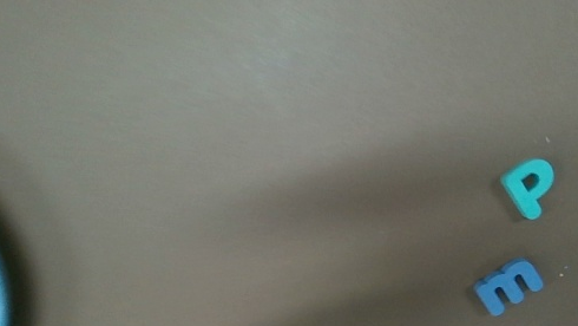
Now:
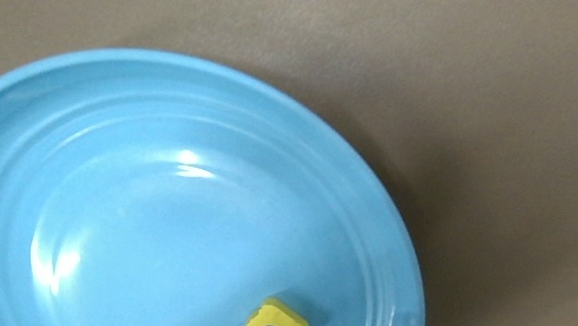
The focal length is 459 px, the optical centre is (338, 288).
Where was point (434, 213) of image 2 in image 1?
[43, 247]
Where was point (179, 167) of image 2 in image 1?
out of view
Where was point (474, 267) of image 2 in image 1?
[73, 288]
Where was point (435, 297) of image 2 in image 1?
[48, 303]
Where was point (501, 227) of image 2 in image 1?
[89, 266]
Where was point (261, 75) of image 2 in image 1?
out of view
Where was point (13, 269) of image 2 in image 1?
out of view
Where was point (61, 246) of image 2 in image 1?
out of view
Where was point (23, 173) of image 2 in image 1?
out of view
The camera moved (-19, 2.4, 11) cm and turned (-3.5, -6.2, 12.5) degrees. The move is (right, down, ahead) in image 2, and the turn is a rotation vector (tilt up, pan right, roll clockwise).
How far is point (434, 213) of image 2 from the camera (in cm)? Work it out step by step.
Match in image 1: (43, 247)
Lens distortion: small
Without the rotation = (43, 247) rotated by (3.5, 6.2, -12.5) degrees = (103, 278)
Disparity in x = 103 - 434 = -331 px
Pixels from centre = 103 - 338 = -235 px
Depth = (focal length * move right - pixels from centre * move ahead) / disparity = (459 * (-19) - (-235) * 11) / (-331) = (-8721 - (-2585)) / (-331) = -6136 / (-331) = 18.5 cm
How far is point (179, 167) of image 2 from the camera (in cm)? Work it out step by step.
Match in image 1: out of view, so can't triangulate
Depth: about 17.0 cm
